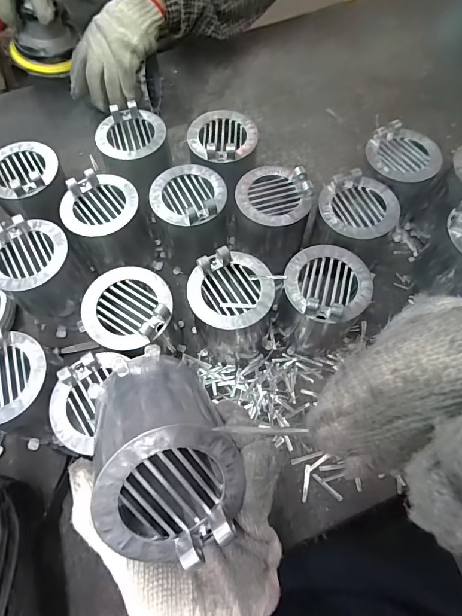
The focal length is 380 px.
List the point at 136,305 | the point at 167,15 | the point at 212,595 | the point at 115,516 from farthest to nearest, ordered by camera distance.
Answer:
the point at 167,15, the point at 136,305, the point at 212,595, the point at 115,516

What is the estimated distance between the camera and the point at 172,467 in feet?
0.707

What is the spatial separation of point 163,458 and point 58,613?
0.860 ft

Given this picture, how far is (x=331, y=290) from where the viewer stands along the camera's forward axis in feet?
1.253

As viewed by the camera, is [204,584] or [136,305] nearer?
[204,584]

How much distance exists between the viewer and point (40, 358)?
347mm

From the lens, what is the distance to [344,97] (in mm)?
654

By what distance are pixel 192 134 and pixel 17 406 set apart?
36.3 centimetres

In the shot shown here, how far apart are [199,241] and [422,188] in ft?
0.992

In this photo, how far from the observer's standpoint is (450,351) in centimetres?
9.1

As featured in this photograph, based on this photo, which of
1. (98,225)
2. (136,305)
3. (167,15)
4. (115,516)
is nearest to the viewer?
(115,516)

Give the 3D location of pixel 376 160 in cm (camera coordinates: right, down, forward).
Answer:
(17.3, -17.5, 44.7)

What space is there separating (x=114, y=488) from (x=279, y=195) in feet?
1.139

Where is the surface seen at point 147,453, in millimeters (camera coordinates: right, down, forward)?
(-46, 80, 207)

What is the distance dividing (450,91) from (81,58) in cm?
68.1

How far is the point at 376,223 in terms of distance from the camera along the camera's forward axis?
41.5 centimetres

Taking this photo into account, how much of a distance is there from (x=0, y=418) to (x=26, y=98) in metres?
0.610

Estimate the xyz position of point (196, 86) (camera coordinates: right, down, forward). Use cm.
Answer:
(-6.2, -39.9, 67.8)

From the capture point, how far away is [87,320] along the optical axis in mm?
363

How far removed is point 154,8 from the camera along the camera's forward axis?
0.534 m

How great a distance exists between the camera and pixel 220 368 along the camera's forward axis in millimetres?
453

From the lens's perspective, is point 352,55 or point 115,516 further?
point 352,55

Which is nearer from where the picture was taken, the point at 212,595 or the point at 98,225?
the point at 212,595
